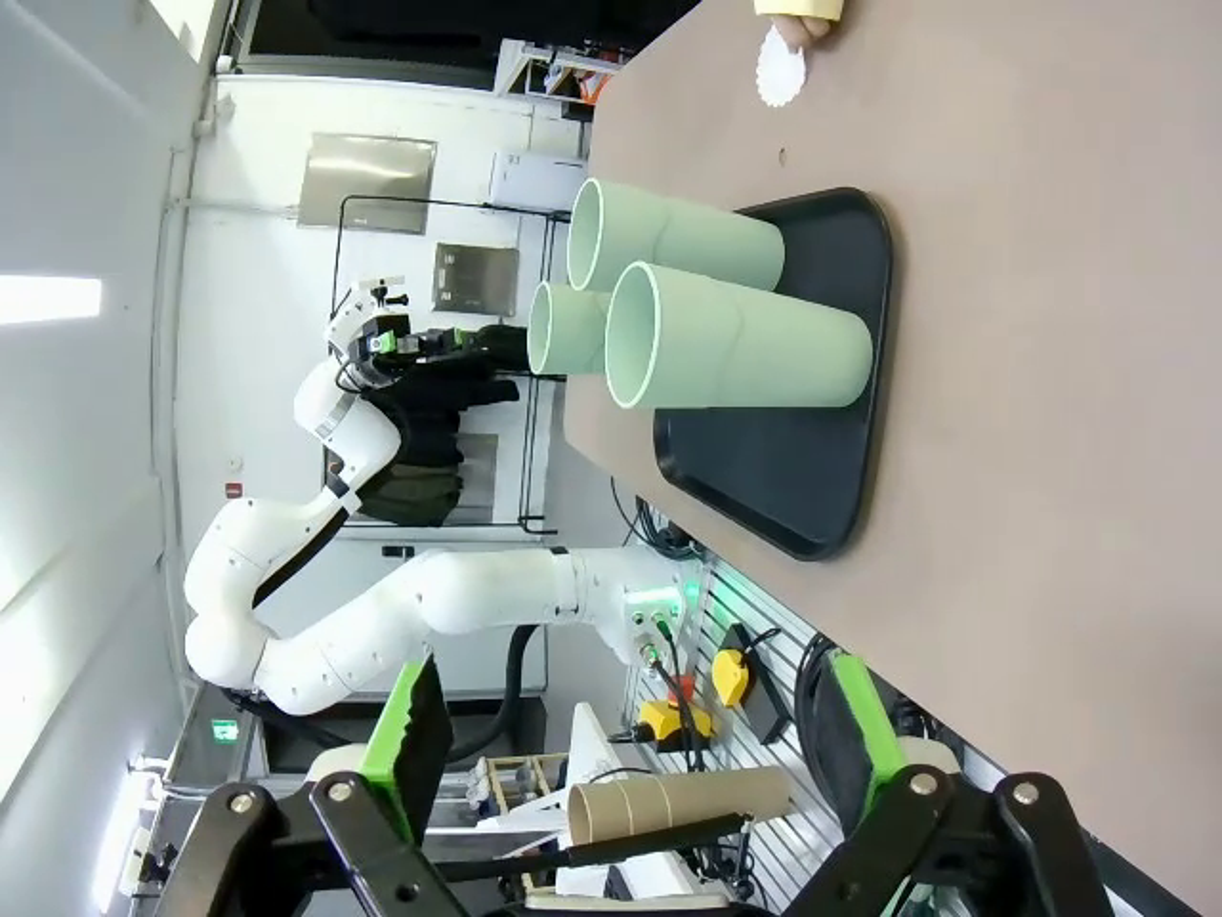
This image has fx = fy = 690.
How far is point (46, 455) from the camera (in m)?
2.10
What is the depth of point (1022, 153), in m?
0.30
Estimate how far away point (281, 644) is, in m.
0.85
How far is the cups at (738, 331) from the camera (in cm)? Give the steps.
True size ≈ 7.4 cm
Edge pixels: (738, 285), (738, 407)
Apparent size = 407 − 285 = 122 px
Depth = focal length × true size ÷ apparent size = 690 × 7.4 ÷ 122 = 41.9 cm
